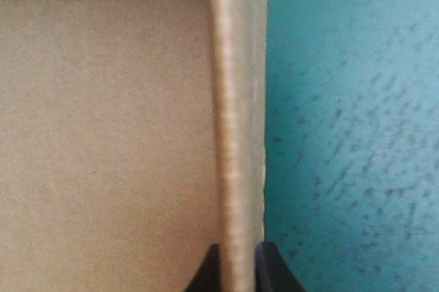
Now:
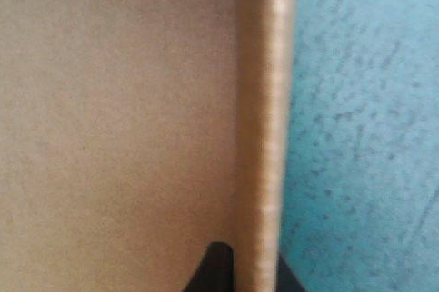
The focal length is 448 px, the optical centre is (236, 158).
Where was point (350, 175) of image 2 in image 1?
[400, 254]
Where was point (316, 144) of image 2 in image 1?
[367, 217]
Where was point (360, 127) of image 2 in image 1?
[412, 205]
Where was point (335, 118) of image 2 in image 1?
[387, 193]
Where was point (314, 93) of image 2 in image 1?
[365, 166]
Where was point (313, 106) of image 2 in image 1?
[364, 179]
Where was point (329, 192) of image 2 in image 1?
[379, 268]
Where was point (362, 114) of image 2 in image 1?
[414, 192]
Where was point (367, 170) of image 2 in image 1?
[418, 250]
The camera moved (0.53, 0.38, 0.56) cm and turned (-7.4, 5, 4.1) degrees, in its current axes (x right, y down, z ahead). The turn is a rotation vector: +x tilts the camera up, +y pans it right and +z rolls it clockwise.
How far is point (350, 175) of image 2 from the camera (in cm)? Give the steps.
In image 1: (400, 254)
Lens distortion: small
Corrected for the turn = (400, 254) rotated by (7.4, -5, -4.1) degrees = (359, 183)
Parallax in x = 359 - 350 = 9 px, too small to triangulate
Depth by eye ~ 21.6 cm
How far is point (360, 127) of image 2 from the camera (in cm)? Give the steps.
In image 1: (412, 205)
Lens distortion: small
Corrected for the turn = (412, 205) rotated by (7.4, -5, -4.1) degrees = (368, 136)
Parallax in y = 136 - 127 = 9 px, too small to triangulate
Depth by eye ~ 21.6 cm
